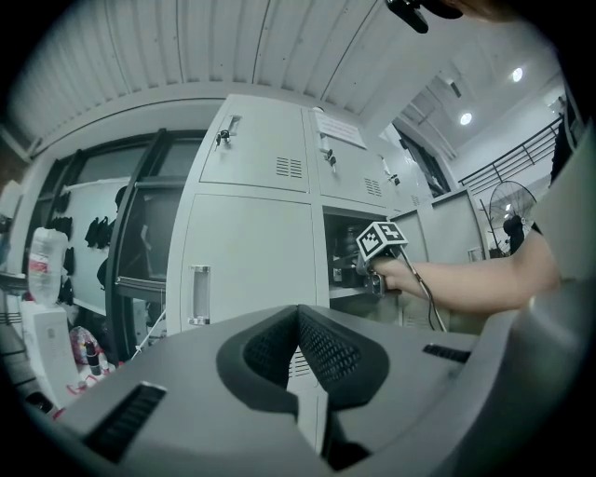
the point at (253, 156) distance to camera (inches):
12.9
the point at (365, 146) depth value (inches):
20.0
3D dist the point at (277, 140) to the point at (367, 155) (inches):
14.7
the point at (226, 317) compared to the point at (423, 185), nearer:
point at (226, 317)
the point at (367, 155) z-depth (inches):
19.5
camera range to the point at (277, 140) (inches):
14.4
the point at (207, 139) depth value (inches):
11.9
